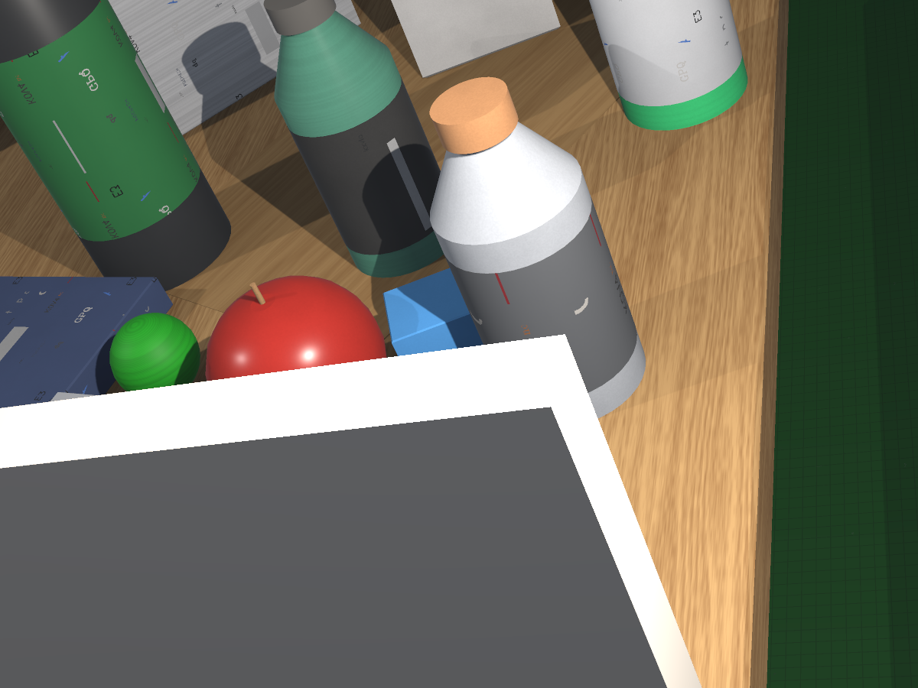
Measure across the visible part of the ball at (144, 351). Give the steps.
Real size ≈ 4.1 cm
Edges: (110, 356), (198, 344)
Size in the image = √((198 - 110)² + (356 - 344)²) = 89 px
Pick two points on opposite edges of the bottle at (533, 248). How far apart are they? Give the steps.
Real size ≈ 5.9 cm
Edges: (453, 277), (600, 225)
Size in the image = √((600 - 453)² + (277 - 225)²) = 156 px
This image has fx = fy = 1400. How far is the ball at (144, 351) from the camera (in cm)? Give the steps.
Distance = focal length · real size / size in the image = 1400 · 4.1 / 89 = 64.5 cm
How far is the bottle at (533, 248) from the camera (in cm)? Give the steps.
Distance = focal length · real size / size in the image = 1400 · 5.9 / 156 = 52.9 cm
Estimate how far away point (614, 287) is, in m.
0.552
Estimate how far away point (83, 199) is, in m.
0.719
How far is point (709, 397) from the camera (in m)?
0.557
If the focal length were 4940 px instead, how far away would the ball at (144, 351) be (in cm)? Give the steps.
Distance = focal length · real size / size in the image = 4940 · 4.1 / 89 = 227.6 cm
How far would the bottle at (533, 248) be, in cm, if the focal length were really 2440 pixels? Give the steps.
Distance = focal length · real size / size in the image = 2440 · 5.9 / 156 = 92.3 cm
